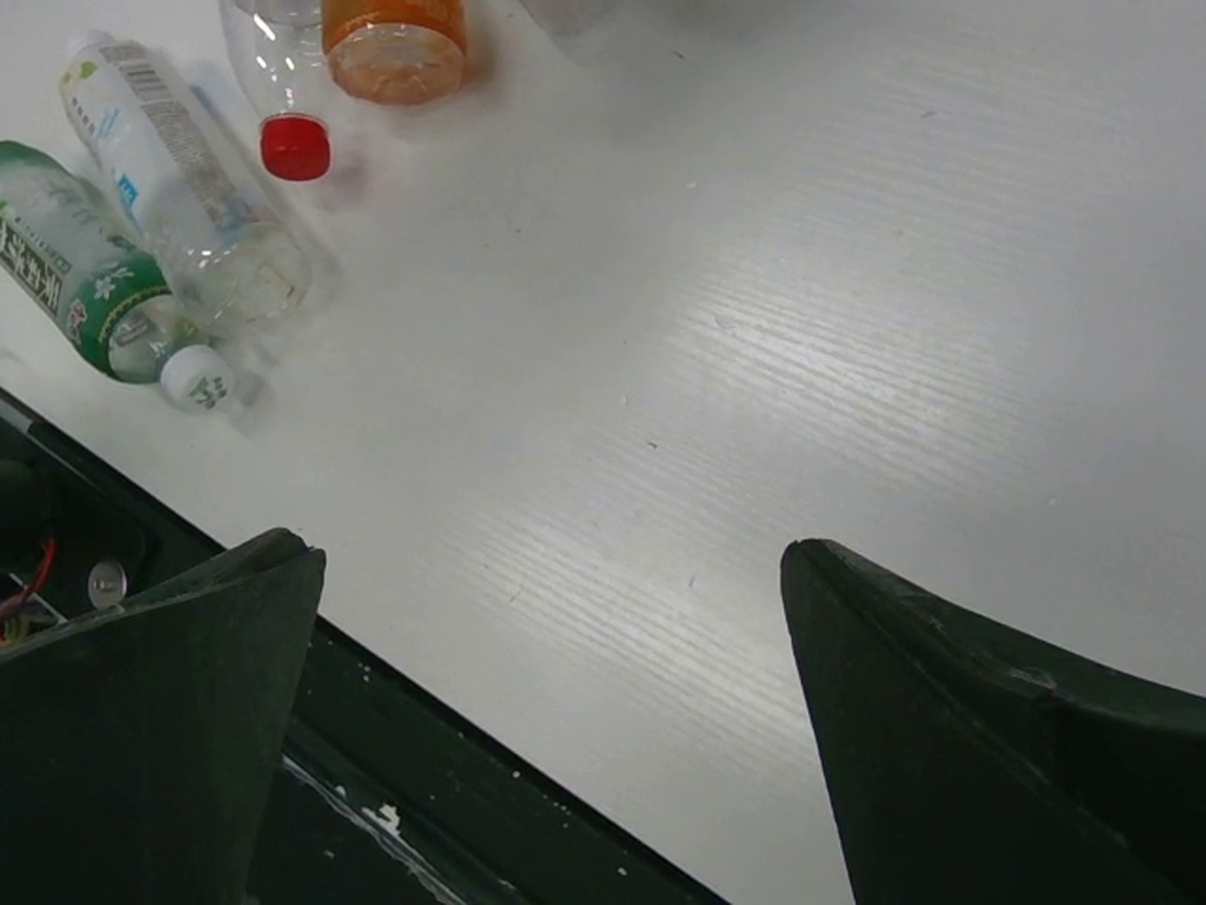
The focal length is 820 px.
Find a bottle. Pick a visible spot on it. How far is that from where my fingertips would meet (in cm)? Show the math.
Where the fingertips would meet: at (547, 548), depth ≈ 14.9 cm
Bottle: at (25, 212), depth ≈ 42.6 cm
Ahead = object depth - fingertip depth = 42.6 - 14.9 = 27.7 cm
Right of the fingertips ≈ -28.1 cm
Down from the fingertips ≈ -14.3 cm
Distance = sqrt(ahead^2 + right^2 + down^2) = sqrt(27.7^2 + (-28.1)^2 + (-14.3)^2) = 42.0 cm
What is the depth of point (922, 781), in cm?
9.3
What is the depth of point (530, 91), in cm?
37.8
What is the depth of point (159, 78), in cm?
41.6
